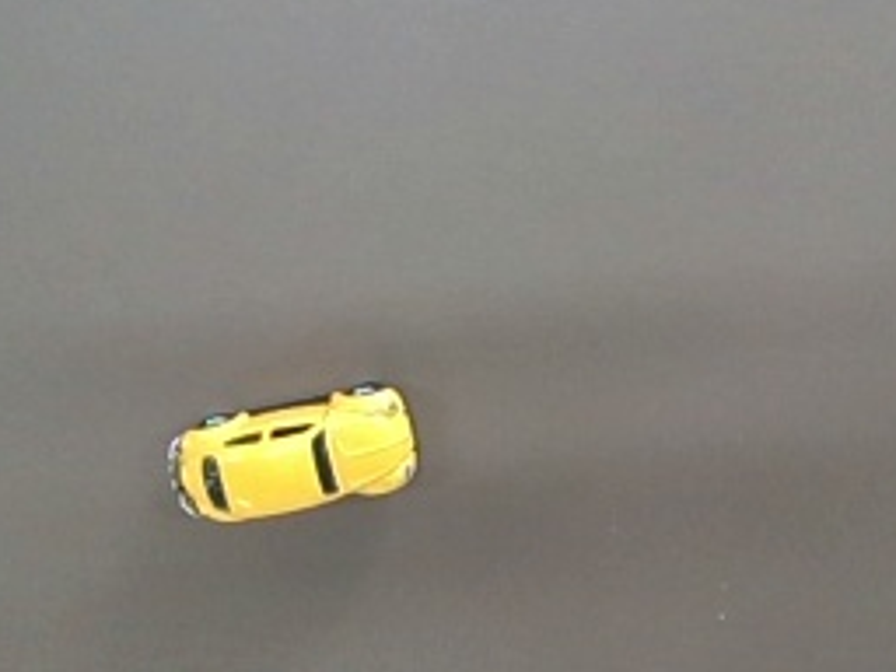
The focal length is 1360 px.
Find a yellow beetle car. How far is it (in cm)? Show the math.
Position in the image: (288, 456)
Endpoints: (173, 479), (410, 432)
Apparent size = √((410 − 173)² + (479 − 432)²) = 242 px
True size ≈ 10.9 cm
Distance = focal length × true size ÷ apparent size = 1360 × 10.9 ÷ 242 = 61.3 cm
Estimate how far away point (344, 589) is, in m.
0.648
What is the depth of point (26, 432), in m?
0.628
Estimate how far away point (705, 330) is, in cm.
62.3
